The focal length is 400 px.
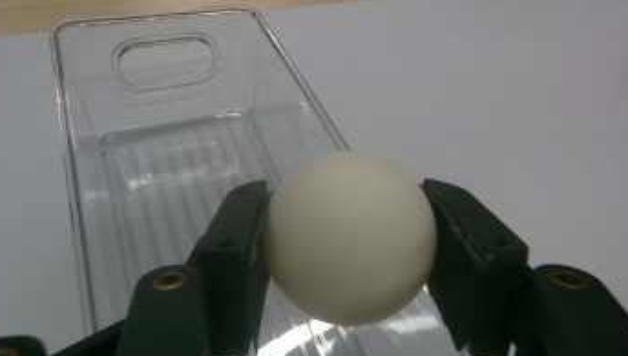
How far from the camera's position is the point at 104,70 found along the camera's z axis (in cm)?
20.5

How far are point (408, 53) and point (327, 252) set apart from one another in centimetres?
31.0

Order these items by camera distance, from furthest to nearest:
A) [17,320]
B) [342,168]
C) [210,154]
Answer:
[210,154], [17,320], [342,168]

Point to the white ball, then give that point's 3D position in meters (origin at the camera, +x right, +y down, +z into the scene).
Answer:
[351,238], at (0.007, 0.011, 0.069)

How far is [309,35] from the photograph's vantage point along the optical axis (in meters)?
0.338

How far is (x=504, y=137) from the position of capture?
0.295m

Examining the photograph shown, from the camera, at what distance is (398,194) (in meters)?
0.074

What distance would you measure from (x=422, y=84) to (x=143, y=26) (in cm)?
21.2

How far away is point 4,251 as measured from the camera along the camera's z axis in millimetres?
185

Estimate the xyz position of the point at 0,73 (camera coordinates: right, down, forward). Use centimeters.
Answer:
(-20.5, -6.8, 25.6)

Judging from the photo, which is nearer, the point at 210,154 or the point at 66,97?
the point at 66,97

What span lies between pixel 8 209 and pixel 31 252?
3.1cm

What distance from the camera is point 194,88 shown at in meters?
0.239

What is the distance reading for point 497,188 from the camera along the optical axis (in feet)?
0.859

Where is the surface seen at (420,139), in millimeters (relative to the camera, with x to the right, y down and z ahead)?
(75, -27, 280)

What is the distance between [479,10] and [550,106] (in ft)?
0.481

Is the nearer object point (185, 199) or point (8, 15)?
point (185, 199)

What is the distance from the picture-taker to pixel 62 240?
0.193 m
